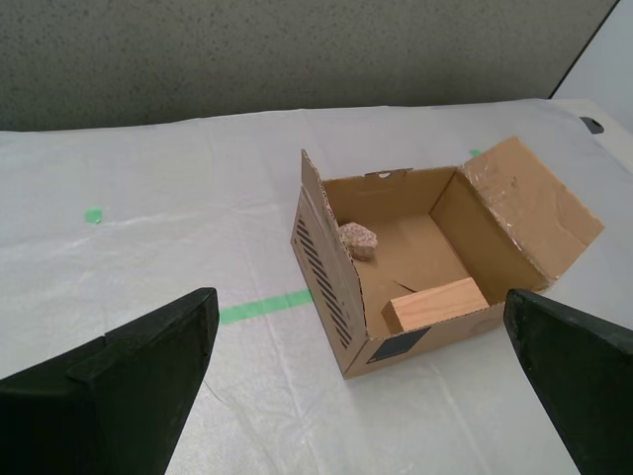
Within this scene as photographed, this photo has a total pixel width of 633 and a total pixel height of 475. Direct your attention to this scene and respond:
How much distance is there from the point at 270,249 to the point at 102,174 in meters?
0.256

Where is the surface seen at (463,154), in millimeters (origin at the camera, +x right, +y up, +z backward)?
(259, 163, -731)

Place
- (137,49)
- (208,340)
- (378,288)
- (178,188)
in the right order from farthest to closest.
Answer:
(137,49) → (178,188) → (378,288) → (208,340)

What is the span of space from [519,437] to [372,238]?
282mm

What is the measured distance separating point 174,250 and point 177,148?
0.189 m

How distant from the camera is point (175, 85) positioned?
70.2cm

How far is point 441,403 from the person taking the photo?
17.33 inches

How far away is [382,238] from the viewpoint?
559 mm

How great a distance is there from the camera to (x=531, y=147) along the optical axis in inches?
30.81

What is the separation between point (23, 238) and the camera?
0.451 metres

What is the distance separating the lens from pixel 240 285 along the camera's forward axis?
477 mm

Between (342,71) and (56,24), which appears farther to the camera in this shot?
(342,71)

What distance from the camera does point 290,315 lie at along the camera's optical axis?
1.531 feet

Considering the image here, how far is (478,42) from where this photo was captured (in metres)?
0.883

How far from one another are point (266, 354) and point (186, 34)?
54.2cm

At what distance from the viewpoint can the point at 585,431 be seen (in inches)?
3.08

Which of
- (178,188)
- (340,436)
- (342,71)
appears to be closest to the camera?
(340,436)

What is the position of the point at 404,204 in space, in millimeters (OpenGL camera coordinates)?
(113, 53, -560)

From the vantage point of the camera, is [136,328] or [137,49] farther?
[137,49]

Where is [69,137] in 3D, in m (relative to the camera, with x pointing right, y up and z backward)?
(-0.369, 0.151, -0.560)

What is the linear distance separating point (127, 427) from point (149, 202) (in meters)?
0.505

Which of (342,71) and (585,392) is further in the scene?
(342,71)

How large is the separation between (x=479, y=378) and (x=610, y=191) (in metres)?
0.545
